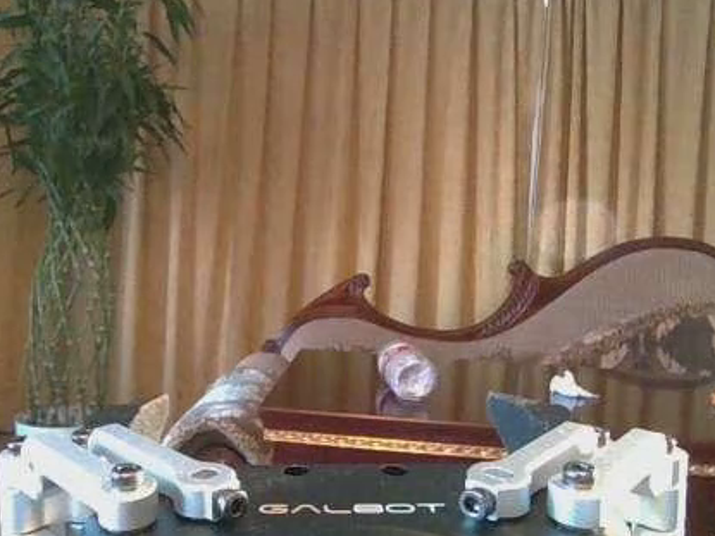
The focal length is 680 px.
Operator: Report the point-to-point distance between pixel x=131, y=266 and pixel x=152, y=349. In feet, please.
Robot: 1.3 ft
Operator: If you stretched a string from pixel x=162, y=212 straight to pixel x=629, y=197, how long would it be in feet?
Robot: 6.7 ft
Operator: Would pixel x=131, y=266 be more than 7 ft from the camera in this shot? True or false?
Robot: true
